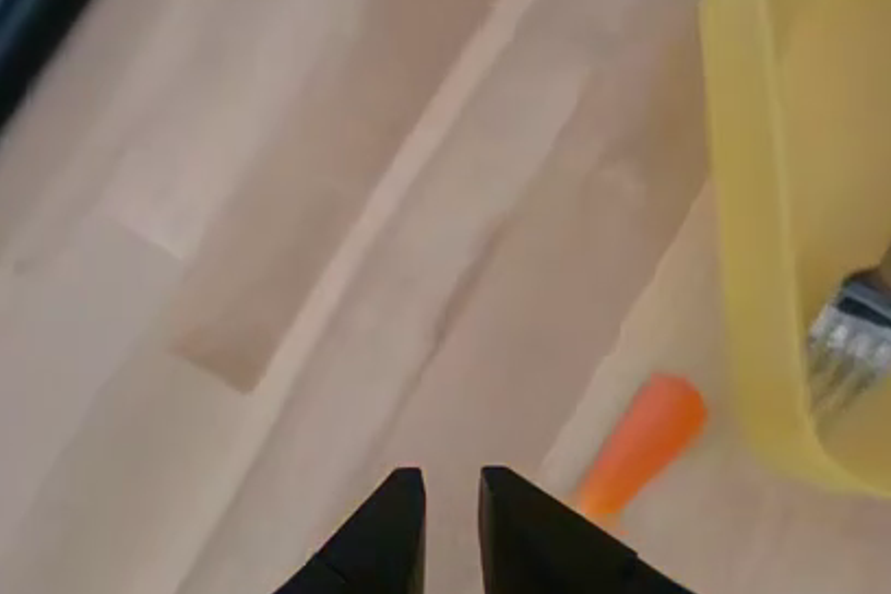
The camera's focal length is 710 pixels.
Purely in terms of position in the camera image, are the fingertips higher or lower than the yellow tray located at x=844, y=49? In the camera image, the fingertips appear lower than the yellow tray located at x=844, y=49.
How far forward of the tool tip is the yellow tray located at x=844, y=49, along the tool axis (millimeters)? 155 mm along the approach axis.
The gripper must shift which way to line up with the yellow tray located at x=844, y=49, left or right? I'm going with right.
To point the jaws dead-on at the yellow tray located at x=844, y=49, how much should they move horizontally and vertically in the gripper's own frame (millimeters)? Go 140 mm right and 76 mm up.
